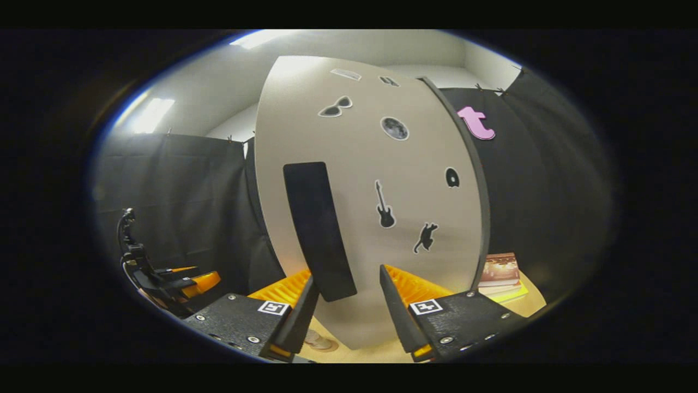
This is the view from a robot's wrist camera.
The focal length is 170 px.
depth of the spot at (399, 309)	7.6cm
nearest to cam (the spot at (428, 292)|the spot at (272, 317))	The spot at (272, 317)
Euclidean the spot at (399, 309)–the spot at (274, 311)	7.1cm
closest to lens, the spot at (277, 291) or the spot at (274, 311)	The spot at (274, 311)
